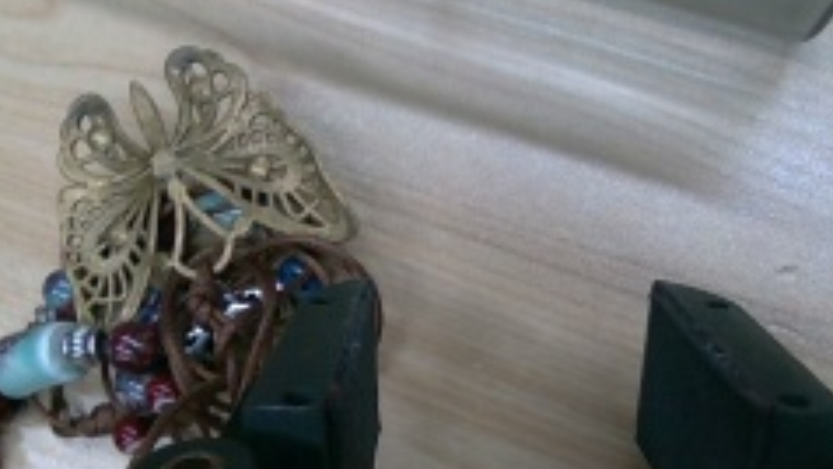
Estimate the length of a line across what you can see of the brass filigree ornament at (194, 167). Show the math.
Real size ≈ 4.0 cm
Edge pixels: (60, 217), (294, 131)
Size in the image = √((294 - 60)² + (217 - 131)²) = 249 px
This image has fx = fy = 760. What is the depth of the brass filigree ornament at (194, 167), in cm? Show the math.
Distance from the camera = focal length · real size / size in the image = 760 · 4.0 / 249 = 12.2 cm
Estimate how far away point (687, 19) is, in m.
0.123
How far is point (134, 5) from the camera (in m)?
0.135
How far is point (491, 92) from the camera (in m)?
0.125
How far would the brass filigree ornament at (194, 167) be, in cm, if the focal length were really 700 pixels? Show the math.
Distance from the camera = focal length · real size / size in the image = 700 · 4.0 / 249 = 11.2 cm
